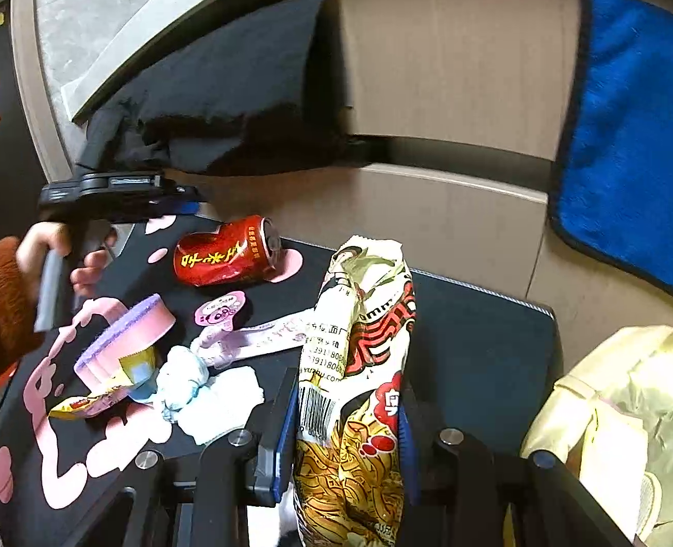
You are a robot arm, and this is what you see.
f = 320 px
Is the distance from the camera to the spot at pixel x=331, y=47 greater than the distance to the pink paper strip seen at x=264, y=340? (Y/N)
N.

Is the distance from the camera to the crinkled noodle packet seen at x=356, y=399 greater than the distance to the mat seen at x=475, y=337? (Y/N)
N.

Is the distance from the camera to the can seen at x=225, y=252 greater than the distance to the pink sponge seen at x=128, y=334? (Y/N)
Y.

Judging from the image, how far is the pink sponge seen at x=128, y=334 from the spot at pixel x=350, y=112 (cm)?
Roughly 25.0 centimeters.

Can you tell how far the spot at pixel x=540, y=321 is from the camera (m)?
Roughly 0.210 meters.

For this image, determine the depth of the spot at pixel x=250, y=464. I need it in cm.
Roughly 6.9 centimeters.

